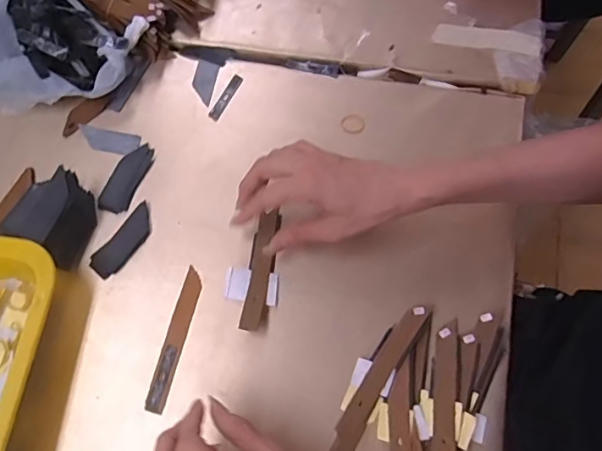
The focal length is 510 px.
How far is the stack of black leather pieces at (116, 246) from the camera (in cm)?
47.4
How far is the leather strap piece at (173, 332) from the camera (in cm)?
44.5
